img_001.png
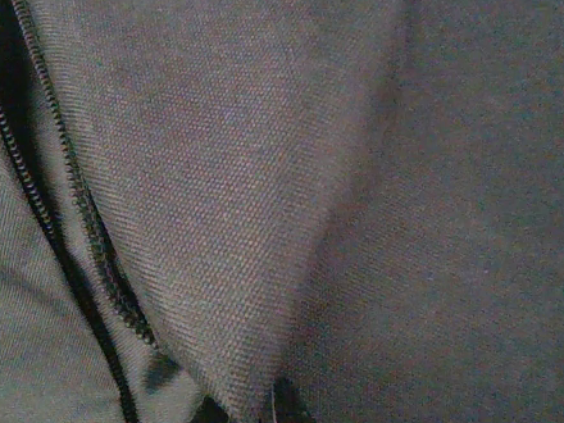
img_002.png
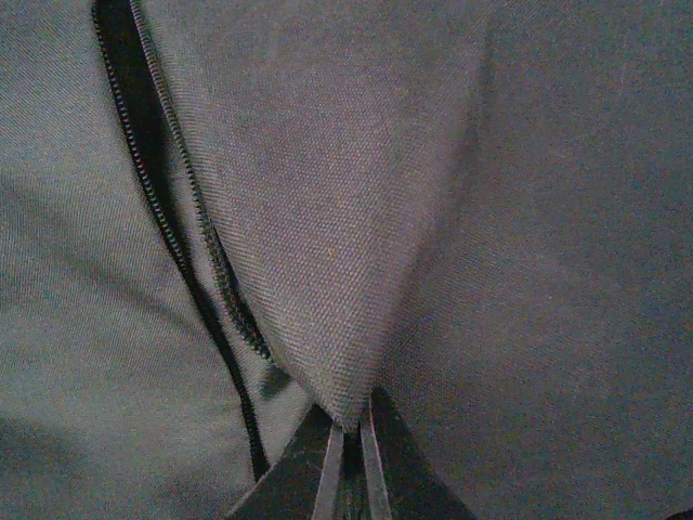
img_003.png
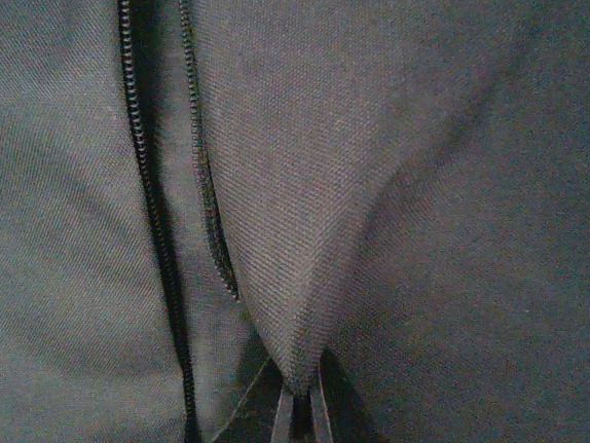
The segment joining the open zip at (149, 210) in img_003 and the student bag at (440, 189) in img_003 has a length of 87 mm.
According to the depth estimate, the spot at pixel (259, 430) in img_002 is 145 mm from the camera.
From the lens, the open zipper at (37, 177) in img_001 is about 139 mm away.
